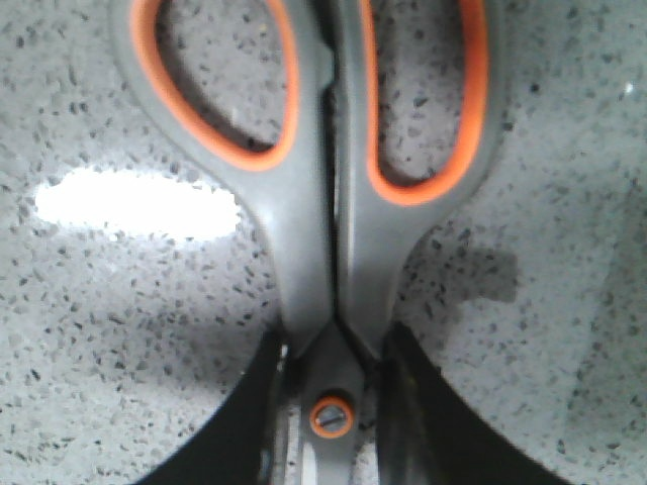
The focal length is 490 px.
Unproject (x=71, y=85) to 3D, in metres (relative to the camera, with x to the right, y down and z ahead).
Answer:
(-0.056, -0.032, 0.109)

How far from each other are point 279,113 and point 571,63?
0.066m

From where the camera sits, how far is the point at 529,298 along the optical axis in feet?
0.408

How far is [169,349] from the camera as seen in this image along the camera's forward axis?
0.124 meters

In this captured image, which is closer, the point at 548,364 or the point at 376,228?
the point at 376,228

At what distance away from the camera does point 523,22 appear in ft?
0.358

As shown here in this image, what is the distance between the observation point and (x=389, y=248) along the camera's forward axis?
0.358 feet

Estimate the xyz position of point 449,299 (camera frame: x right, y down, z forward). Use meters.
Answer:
(0.030, 0.017, 0.123)

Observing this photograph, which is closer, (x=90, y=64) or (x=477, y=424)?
(x=477, y=424)

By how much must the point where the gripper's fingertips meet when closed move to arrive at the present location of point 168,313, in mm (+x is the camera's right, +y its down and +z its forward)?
(-40, -12, 4)

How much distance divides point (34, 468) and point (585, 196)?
0.508 ft

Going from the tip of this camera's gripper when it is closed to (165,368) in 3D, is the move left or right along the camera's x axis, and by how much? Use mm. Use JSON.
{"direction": "left", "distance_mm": 41}

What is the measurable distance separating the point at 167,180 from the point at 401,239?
0.055m

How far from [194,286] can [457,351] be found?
0.068 m

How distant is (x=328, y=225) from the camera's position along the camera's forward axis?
0.107 m

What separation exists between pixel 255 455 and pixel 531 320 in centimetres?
7.9

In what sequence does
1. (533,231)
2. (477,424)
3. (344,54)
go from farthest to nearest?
(533,231)
(344,54)
(477,424)

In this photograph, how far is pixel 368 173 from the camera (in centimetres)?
10.4

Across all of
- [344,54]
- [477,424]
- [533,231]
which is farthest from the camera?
[533,231]

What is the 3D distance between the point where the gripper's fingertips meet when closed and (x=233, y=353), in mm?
26

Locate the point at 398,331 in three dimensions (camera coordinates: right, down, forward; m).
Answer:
(0.016, 0.022, 0.111)

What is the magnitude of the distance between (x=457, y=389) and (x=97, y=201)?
0.100 m

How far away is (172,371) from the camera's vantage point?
125 mm

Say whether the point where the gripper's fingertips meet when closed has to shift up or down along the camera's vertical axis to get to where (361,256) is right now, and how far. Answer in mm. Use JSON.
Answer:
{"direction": "up", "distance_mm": 27}

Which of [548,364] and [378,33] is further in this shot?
[548,364]

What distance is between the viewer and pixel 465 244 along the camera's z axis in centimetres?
12.0

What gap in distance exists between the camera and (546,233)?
12.1 cm
